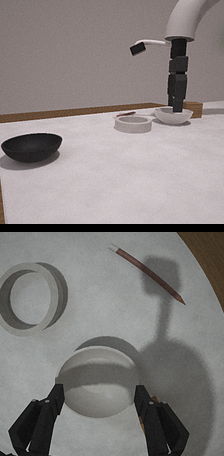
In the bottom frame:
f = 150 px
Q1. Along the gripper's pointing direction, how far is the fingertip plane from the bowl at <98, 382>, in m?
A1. 0.036 meters

